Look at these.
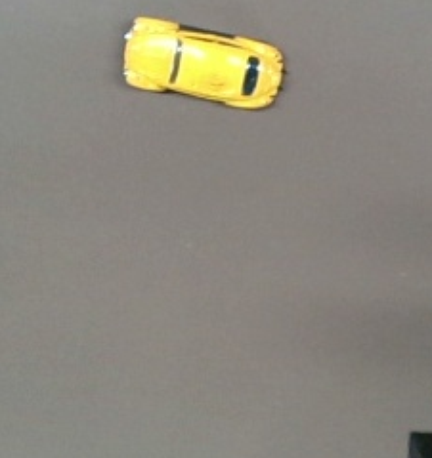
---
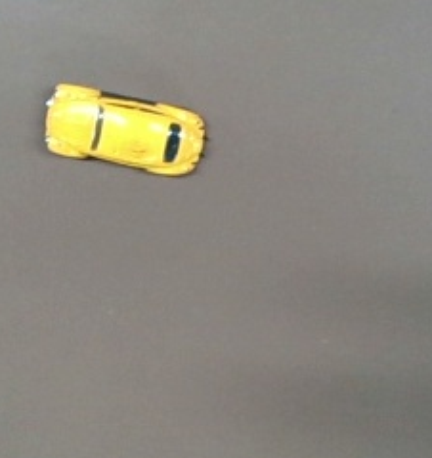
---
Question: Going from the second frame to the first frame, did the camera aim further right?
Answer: no

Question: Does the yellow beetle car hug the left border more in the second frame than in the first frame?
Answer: yes

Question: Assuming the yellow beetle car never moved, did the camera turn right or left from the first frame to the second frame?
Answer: right

